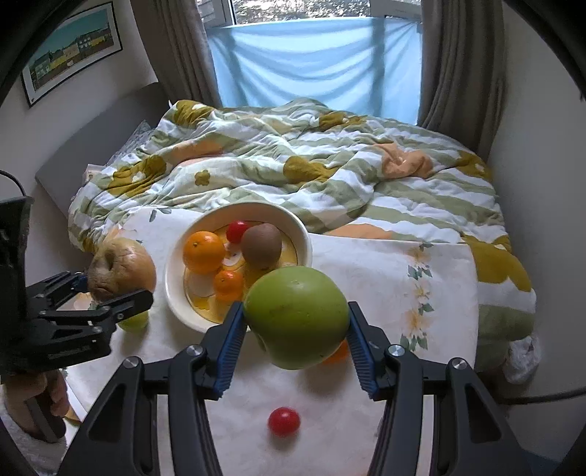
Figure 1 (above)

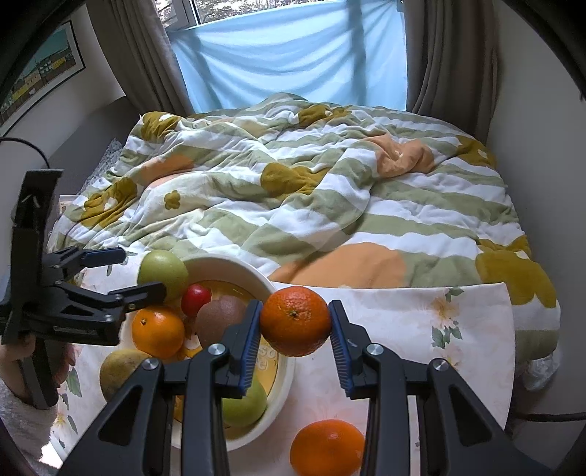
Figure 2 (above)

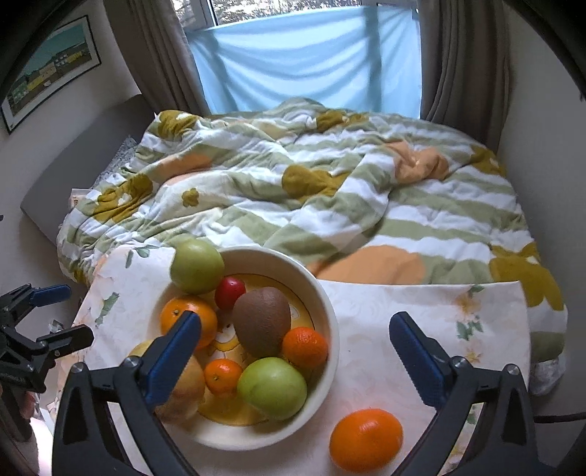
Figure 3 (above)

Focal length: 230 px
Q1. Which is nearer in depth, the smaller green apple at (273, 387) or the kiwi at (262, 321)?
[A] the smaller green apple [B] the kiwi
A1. [A]

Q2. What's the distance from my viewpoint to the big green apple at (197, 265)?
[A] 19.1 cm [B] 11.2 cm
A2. [A]

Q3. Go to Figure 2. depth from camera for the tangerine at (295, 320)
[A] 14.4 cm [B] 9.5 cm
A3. [B]

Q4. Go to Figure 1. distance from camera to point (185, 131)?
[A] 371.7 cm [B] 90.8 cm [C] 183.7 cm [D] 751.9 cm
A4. [B]

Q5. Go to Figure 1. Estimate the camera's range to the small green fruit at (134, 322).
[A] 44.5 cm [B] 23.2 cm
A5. [B]

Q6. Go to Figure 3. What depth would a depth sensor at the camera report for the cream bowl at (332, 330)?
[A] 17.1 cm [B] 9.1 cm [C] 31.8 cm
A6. [A]

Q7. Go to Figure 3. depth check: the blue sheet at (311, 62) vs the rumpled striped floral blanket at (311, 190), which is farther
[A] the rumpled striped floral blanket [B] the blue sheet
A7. [B]

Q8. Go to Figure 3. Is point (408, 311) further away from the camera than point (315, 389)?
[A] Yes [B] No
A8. [A]

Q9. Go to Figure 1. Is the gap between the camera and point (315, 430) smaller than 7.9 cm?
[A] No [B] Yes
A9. [A]

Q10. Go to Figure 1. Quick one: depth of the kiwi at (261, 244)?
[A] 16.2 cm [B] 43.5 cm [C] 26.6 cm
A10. [C]

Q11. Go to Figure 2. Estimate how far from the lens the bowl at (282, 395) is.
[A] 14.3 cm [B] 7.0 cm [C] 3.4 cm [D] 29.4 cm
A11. [A]

